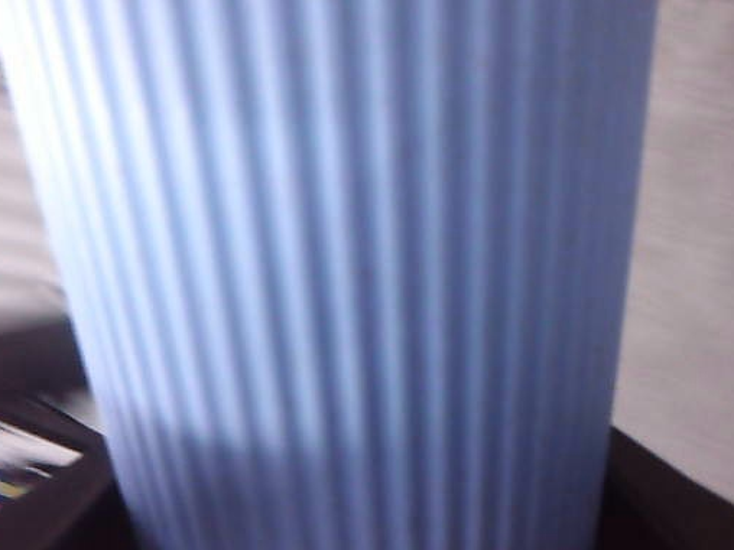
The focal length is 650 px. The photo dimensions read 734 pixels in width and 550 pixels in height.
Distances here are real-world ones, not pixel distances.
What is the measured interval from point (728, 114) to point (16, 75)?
0.772ft

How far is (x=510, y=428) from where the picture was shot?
2.60 inches

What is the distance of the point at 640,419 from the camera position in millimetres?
246

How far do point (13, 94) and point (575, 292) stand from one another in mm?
59

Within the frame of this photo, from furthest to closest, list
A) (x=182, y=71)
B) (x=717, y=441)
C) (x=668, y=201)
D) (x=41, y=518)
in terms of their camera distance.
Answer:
1. (x=668, y=201)
2. (x=717, y=441)
3. (x=41, y=518)
4. (x=182, y=71)

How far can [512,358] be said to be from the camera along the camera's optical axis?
63mm

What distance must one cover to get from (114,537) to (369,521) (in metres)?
0.031

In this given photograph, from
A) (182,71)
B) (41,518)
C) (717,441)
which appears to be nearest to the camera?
(182,71)

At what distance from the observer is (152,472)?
0.236 ft

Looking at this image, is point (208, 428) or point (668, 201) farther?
point (668, 201)

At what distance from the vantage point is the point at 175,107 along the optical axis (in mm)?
53

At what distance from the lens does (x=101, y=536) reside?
2.96 inches

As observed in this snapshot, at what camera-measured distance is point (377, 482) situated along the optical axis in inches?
2.56

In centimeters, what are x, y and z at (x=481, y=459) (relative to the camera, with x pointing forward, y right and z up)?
(6.6, 1.1, -1.8)

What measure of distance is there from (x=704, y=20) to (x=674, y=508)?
23.1 centimetres

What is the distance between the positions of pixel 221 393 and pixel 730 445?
0.203 meters

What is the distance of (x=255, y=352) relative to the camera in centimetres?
6.1

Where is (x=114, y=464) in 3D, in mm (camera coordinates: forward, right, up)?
(78, -30, -22)

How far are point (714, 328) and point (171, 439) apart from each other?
0.207 meters

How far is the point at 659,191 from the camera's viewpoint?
252 millimetres

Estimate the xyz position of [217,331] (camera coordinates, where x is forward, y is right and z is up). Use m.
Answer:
(0.061, -0.014, -0.005)

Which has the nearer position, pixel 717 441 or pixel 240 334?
pixel 240 334
